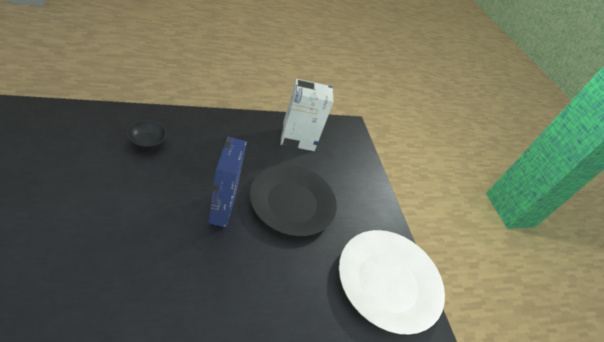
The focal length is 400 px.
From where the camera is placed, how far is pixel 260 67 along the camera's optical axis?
2335mm

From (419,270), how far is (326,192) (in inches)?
10.79

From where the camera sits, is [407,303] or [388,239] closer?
[407,303]

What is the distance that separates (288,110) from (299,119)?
0.048 m

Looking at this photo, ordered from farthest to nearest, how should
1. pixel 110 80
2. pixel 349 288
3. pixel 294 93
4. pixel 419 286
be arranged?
1. pixel 110 80
2. pixel 294 93
3. pixel 419 286
4. pixel 349 288

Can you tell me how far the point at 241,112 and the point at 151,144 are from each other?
275 mm

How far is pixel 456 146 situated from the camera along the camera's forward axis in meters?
2.296

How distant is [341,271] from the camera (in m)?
0.831

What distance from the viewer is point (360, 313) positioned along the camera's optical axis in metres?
0.779

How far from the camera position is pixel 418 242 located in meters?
1.761

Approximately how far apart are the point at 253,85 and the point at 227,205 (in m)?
1.504

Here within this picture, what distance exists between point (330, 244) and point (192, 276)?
0.302 meters

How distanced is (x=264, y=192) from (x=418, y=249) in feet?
1.227

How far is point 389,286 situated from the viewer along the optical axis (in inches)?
33.78

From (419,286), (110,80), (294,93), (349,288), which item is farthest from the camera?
(110,80)

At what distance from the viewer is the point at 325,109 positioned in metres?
0.976

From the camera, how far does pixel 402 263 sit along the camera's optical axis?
90.4 cm

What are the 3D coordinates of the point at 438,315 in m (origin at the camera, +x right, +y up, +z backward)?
(0.275, -0.293, -0.817)

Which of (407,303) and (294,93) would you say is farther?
(294,93)

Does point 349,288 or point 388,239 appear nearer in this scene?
point 349,288

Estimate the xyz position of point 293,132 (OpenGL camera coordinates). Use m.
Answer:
(-0.021, 0.097, -1.034)

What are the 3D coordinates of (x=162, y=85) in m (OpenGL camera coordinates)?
(-0.701, 0.430, -2.027)

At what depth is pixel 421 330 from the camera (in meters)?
0.786
